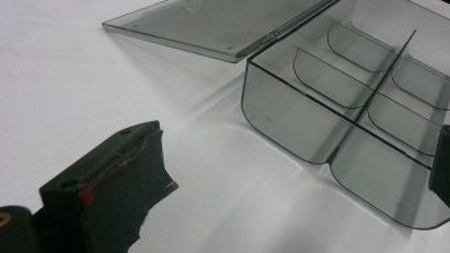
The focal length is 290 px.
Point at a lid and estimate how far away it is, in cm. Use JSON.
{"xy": [226, 17], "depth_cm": 25.0}
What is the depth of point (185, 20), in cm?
23.5
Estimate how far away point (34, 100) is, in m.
0.156
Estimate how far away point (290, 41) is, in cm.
17.8
